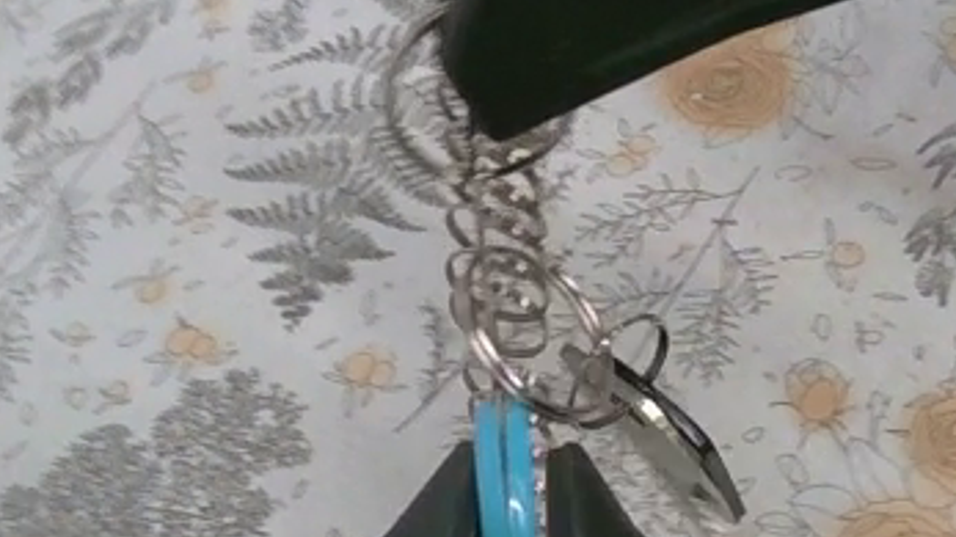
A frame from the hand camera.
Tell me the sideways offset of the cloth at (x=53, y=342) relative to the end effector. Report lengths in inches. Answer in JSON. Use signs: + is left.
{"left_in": 6.0}
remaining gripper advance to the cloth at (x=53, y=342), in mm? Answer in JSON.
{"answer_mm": 135}
